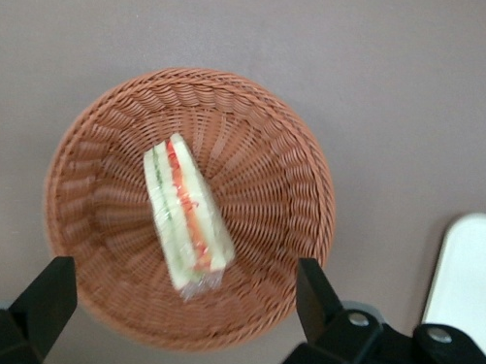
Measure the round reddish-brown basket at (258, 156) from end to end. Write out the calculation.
True size ≈ 28.9 cm
Endpoints: (46, 209), (334, 209)
Apparent size = 334 − 46 = 288 px
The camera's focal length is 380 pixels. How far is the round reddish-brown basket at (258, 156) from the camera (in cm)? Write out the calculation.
Depth = focal length × true size / apparent size = 380 × 28.9 / 288 = 38.1 cm
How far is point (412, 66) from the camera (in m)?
0.415
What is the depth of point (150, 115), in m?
0.410
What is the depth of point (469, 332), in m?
0.444
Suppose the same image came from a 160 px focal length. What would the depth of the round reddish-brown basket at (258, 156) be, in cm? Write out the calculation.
Depth = focal length × true size / apparent size = 160 × 28.9 / 288 = 16.1 cm
